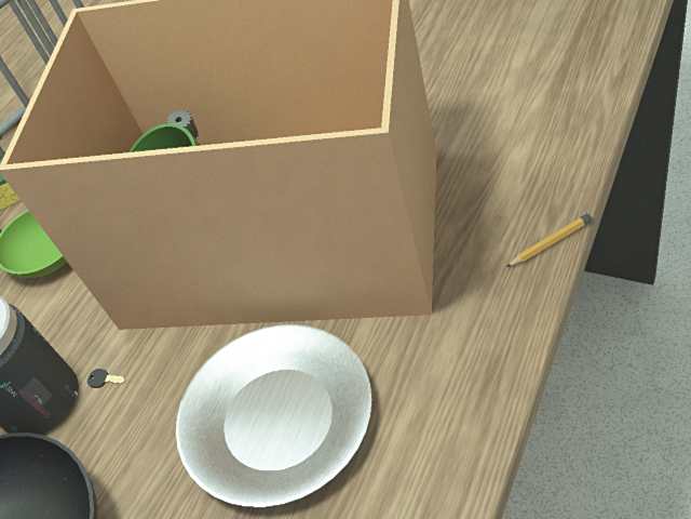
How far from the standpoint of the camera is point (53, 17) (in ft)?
3.89

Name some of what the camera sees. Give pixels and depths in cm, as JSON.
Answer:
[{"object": "key", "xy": [103, 378], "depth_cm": 76.8}, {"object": "plate", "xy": [273, 415], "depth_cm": 70.5}, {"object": "pencil", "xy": [552, 239], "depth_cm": 75.1}]

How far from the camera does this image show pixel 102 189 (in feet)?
2.12

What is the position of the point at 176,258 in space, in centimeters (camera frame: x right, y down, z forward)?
(-14.2, 0.0, 70.7)

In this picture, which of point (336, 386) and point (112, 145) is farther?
point (112, 145)

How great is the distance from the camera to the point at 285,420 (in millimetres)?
700

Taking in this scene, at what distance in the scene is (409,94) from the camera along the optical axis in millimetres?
688

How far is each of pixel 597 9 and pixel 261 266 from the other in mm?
514

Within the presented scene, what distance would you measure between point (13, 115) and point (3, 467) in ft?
1.63

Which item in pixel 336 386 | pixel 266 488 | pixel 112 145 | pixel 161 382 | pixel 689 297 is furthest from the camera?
pixel 689 297

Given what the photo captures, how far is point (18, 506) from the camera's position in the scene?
702mm

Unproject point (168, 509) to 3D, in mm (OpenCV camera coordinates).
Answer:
(-142, 201, 677)

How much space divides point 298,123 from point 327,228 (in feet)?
0.71

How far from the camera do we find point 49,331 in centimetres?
82.3

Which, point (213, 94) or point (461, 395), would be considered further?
point (213, 94)

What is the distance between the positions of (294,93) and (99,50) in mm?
185

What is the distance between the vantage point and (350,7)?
2.380 ft

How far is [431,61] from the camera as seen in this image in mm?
951
